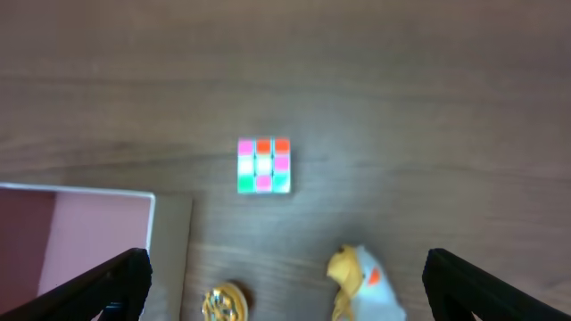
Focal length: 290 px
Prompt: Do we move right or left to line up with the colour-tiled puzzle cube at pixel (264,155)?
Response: The colour-tiled puzzle cube at pixel (264,155)? left.

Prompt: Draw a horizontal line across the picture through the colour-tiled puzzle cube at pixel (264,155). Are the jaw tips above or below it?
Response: The jaw tips appear below the colour-tiled puzzle cube at pixel (264,155) in the picture.

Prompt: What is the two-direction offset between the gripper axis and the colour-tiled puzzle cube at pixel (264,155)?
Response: It's 2.1 cm to the left and 5.2 cm down in the gripper's frame.

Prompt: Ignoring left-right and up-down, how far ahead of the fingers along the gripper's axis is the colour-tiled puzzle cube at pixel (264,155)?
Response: Something like 20.7 cm.

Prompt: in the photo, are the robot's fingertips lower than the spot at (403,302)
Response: No.

